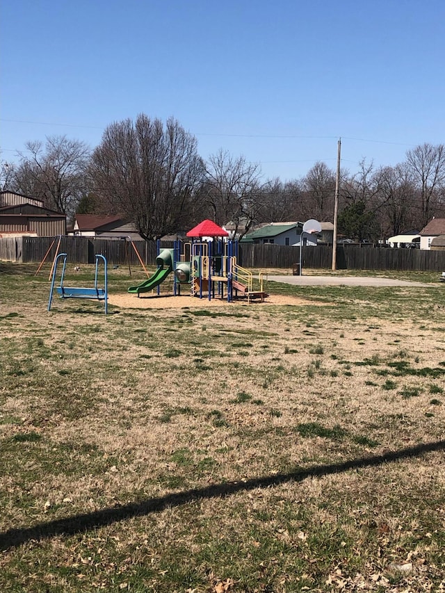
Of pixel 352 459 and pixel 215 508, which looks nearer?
pixel 215 508

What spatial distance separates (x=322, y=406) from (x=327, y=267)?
123 feet

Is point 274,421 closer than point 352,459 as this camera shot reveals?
No

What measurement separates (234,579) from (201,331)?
876cm

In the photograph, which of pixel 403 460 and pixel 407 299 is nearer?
pixel 403 460

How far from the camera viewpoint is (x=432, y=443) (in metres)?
5.15

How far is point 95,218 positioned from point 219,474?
57.5m

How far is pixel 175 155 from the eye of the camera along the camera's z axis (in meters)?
51.1

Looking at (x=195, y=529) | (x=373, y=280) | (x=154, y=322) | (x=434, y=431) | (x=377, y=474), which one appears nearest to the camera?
(x=195, y=529)

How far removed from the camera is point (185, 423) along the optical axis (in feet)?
18.2

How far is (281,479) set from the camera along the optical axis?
4.32m

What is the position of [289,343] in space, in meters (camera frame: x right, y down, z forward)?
(1.19, 0.84, 10.29)

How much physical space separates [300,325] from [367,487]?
889 cm

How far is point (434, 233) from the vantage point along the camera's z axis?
63906 millimetres

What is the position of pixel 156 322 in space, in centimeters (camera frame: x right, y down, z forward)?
(-148, 59, 1295)

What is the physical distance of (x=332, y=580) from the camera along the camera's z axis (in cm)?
308

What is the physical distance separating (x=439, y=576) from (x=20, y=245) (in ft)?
128

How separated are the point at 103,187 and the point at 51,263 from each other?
1800 cm

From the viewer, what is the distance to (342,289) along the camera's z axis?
958 inches

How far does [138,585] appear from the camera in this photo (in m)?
3.01

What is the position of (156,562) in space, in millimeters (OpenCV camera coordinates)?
(-368, 1472, 3227)

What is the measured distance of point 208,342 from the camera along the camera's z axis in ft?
33.7

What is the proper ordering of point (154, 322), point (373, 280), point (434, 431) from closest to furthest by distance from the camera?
point (434, 431), point (154, 322), point (373, 280)
